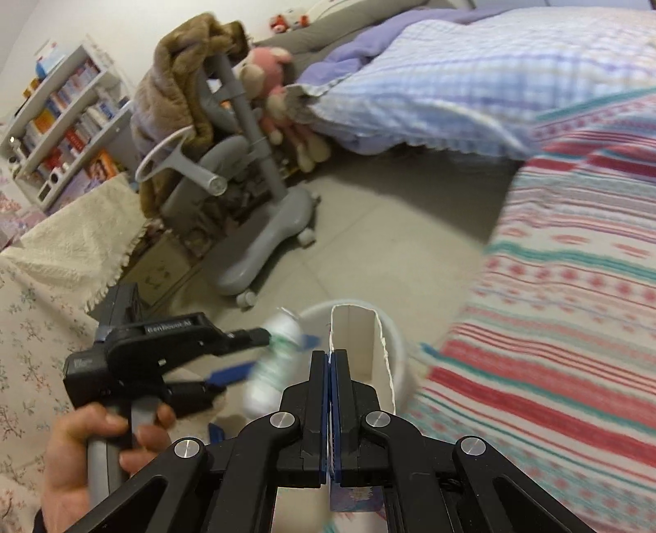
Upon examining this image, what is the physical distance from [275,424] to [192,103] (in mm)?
921

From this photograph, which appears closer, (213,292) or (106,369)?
(106,369)

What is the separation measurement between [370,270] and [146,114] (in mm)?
867

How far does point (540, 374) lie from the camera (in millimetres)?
172

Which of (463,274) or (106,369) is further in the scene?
(463,274)

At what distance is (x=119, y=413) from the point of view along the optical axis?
0.140 meters

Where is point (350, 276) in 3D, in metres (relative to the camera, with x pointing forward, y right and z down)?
(0.935, 0.087, 0.012)

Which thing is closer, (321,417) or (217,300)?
(321,417)

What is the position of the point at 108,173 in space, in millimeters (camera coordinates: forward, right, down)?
(986, -1014, -466)

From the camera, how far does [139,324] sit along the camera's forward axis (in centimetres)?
16.6

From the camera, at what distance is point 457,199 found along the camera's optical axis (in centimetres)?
91.0

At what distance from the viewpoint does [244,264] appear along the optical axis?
1014mm

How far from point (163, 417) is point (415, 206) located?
103.7cm

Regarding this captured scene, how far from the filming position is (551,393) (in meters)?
0.155

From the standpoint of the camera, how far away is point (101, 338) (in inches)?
5.91

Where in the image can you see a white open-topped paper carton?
(353, 340)

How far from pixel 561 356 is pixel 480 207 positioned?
78.9cm

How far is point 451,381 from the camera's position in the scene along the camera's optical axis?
0.229m
